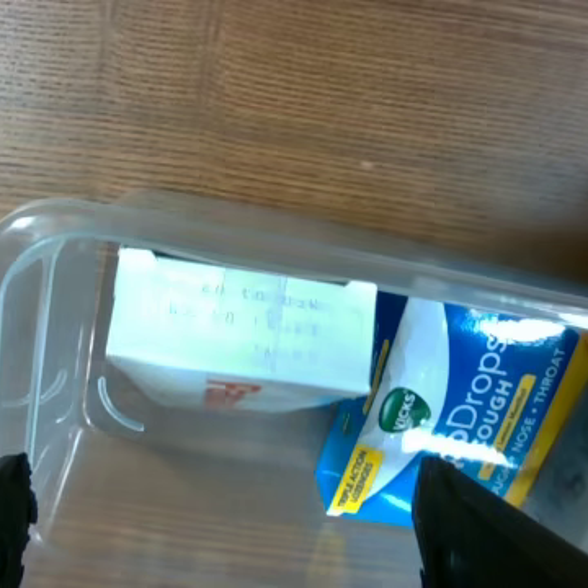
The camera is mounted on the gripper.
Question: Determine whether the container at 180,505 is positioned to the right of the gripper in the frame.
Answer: No.

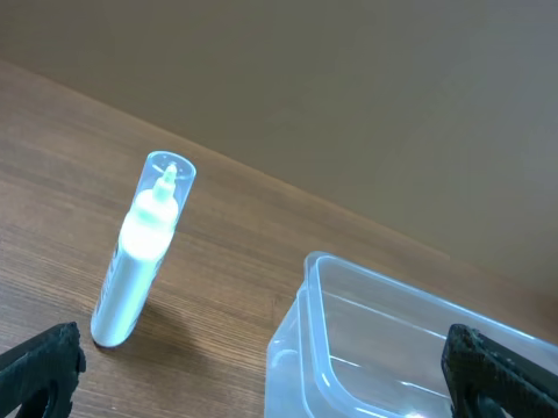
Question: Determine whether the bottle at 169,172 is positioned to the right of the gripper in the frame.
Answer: No.

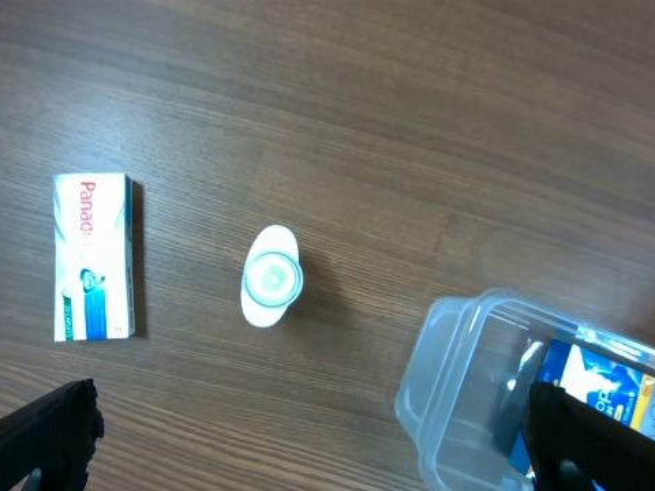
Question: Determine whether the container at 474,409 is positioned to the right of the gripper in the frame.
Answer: Yes.

